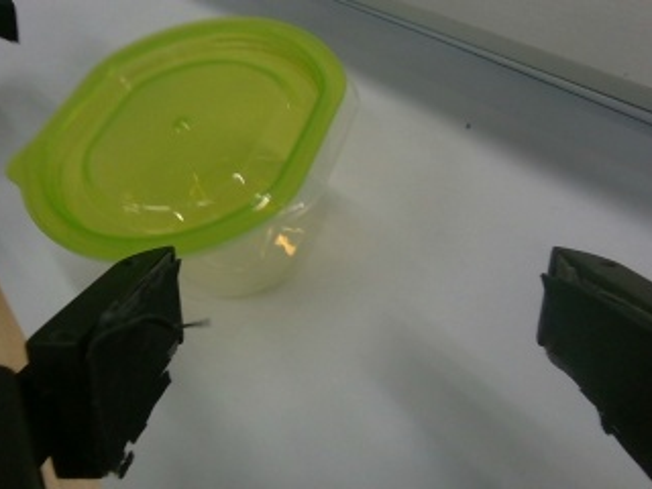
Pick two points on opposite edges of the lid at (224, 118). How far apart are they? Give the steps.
Physical span ≈ 10.7 cm
Endpoints: (35, 219), (337, 59)
Span in the image = √((337 − 35)² + (219 − 59)²) = 342 px
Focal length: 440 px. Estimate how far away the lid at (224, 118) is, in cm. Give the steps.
Distance = focal length × physical span ÷ span in the image = 440 × 10.7 ÷ 342 = 13.8 cm
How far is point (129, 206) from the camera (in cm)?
13.2
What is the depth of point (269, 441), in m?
0.148
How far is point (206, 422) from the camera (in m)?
0.155
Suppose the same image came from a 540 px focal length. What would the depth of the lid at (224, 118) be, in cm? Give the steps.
Distance = focal length × physical span ÷ span in the image = 540 × 10.7 ÷ 342 = 16.9 cm
